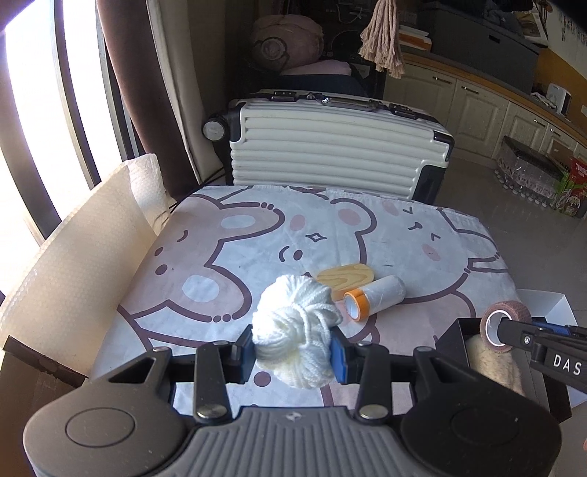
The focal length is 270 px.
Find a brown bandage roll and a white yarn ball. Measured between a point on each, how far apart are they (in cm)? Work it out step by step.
Brown bandage roll: at (512, 310), depth ≈ 15.9 cm
White yarn ball: at (296, 312), depth ≈ 13.8 cm
Offset across the image ≈ 16.8 cm
Depth offset = 15.9 - 13.8 = 2.1 cm
Distance = √(offset across the image² + depth offset²) = √(16.8² + 2.1²) = 16.9 cm
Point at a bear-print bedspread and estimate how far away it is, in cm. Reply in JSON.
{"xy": [227, 242], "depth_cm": 48.5}
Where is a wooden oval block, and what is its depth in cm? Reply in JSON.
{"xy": [343, 279], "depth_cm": 40.2}
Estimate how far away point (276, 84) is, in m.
0.635
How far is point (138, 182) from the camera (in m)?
0.464
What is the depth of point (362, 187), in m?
0.586
